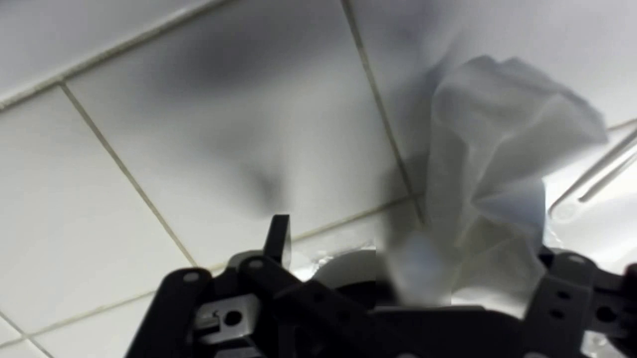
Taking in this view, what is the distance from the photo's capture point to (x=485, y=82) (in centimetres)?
13.7

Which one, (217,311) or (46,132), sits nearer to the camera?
(217,311)

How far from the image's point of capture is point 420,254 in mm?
164

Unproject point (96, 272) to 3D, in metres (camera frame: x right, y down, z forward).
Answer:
(-0.112, 0.045, 0.182)

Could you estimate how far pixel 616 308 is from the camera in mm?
112

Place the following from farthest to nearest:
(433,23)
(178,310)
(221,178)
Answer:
(221,178)
(433,23)
(178,310)

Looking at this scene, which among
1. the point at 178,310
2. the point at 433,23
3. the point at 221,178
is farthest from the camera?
the point at 221,178

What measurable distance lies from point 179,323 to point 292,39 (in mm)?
101

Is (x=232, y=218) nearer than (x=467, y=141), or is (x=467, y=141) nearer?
(x=467, y=141)

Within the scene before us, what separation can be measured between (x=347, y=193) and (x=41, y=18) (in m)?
0.13

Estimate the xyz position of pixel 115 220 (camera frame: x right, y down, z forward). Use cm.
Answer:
(-9.5, 1.8, 16.9)

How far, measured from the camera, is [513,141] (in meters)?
0.14

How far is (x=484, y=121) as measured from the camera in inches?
5.42

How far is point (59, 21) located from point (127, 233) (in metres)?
0.09

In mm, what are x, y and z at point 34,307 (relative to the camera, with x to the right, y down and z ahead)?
(-151, 66, 193)

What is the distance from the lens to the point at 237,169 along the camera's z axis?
0.517 ft

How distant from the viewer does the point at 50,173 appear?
0.16 m

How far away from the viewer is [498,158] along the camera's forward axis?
13.7 centimetres

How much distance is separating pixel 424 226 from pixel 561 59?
8.5 centimetres

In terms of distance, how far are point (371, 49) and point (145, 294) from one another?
16.3 cm

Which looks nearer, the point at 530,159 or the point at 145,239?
the point at 530,159

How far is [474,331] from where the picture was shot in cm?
8.8

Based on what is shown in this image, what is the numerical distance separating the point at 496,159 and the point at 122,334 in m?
0.21
